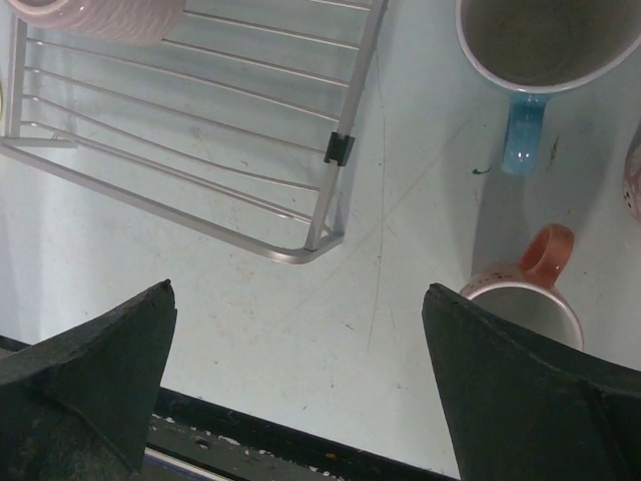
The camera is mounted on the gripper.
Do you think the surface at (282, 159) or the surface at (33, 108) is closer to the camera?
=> The surface at (282, 159).
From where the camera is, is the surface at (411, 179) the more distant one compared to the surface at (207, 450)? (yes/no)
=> No.
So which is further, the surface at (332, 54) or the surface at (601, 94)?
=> The surface at (332, 54).
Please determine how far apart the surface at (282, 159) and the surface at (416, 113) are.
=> ~4.4 in.
